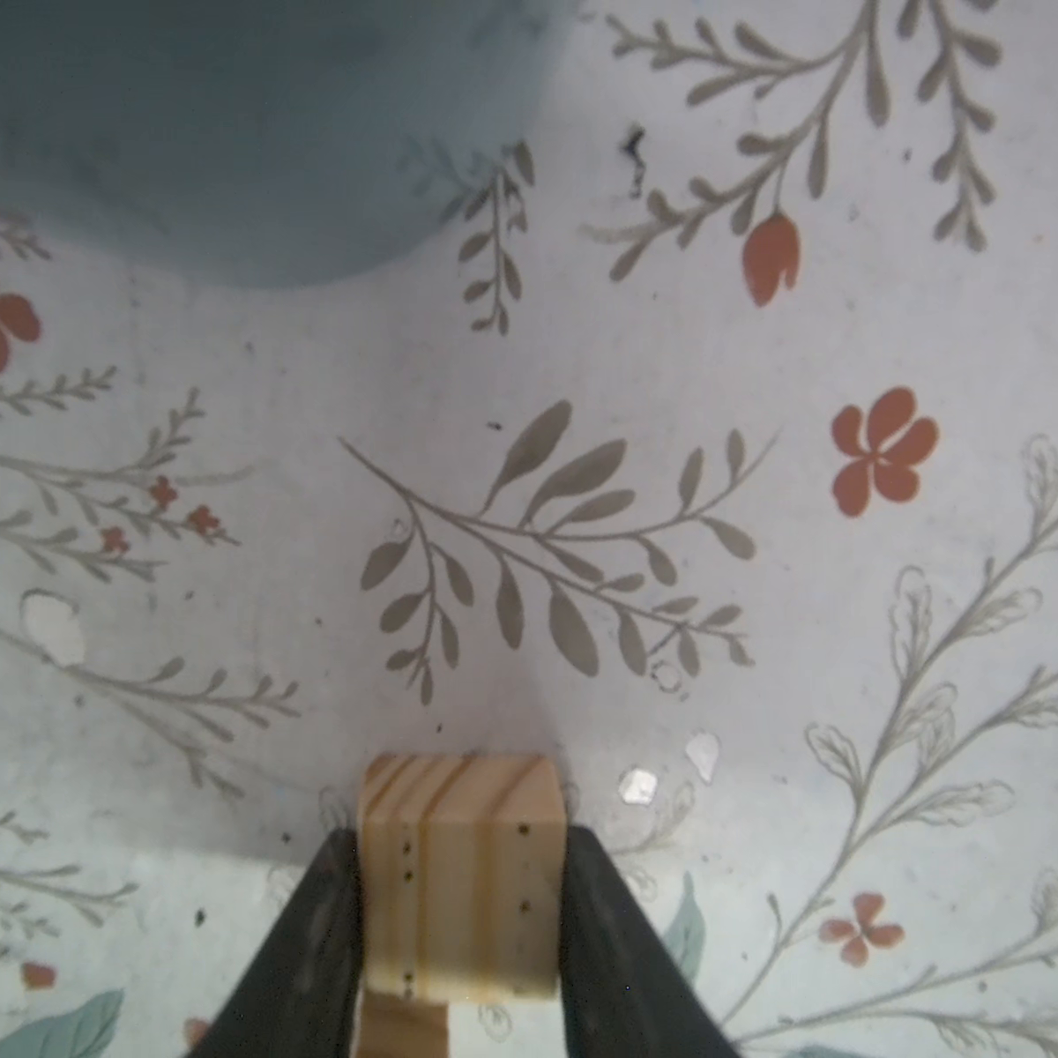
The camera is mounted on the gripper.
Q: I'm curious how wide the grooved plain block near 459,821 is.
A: Around 2.8 centimetres across.
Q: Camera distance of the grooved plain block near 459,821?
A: It's about 8.2 centimetres away.
